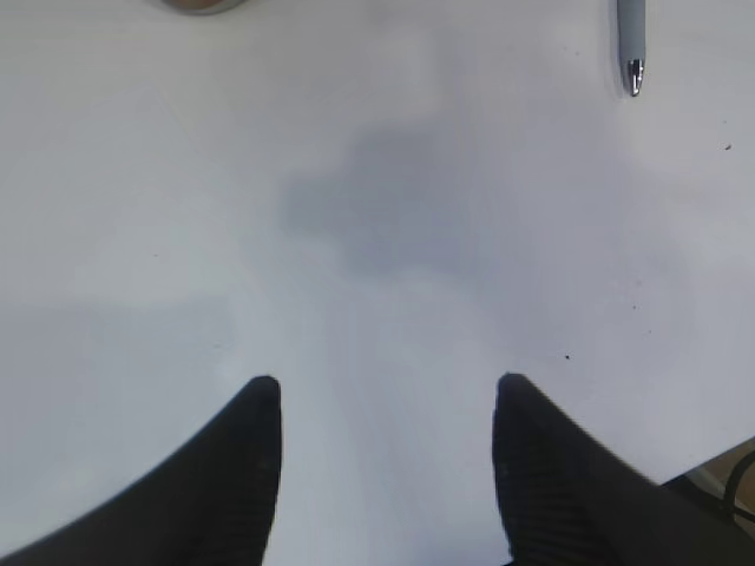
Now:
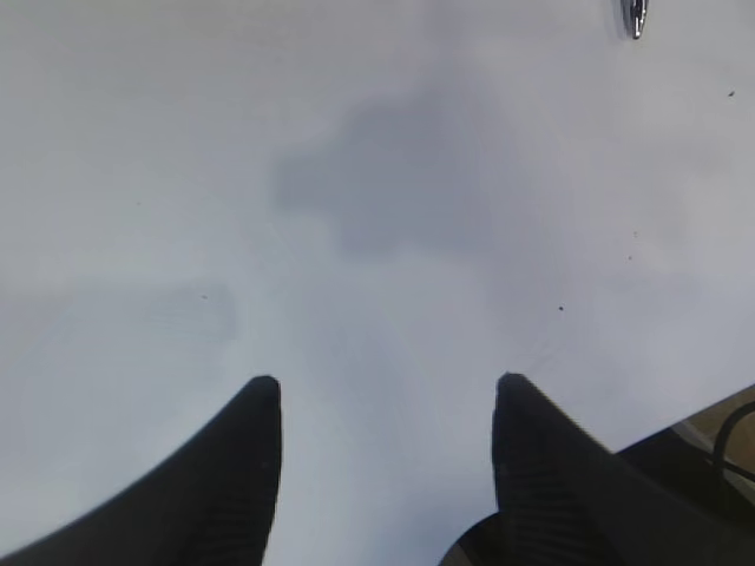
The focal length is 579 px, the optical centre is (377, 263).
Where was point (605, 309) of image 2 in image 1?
[613, 355]
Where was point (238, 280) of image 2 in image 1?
[256, 329]
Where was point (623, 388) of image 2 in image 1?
[634, 434]
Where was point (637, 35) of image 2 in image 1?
[635, 93]
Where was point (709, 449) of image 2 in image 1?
[720, 494]
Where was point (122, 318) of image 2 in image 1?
[143, 368]
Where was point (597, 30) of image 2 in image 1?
[596, 87]
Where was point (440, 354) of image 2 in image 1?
[452, 400]
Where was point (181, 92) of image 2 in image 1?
[203, 151]
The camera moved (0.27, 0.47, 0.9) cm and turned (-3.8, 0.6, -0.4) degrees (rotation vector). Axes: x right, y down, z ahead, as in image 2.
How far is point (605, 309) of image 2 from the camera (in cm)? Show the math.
Same point in image 1: (613, 355)
Lens distortion: small
With the camera's turn undone = (613, 355) rotated by (3.8, -0.6, 0.4) degrees = (604, 317)
Disparity in y = 317 - 309 = 8 px, too small to triangulate
Depth: about 26.5 cm
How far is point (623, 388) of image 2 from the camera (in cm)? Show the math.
Same point in image 1: (634, 434)
Lens distortion: small
With the camera's turn undone = (634, 434) rotated by (3.8, -0.6, 0.4) degrees = (621, 394)
Disparity in y = 394 - 388 = 6 px, too small to triangulate
Depth: about 26.5 cm
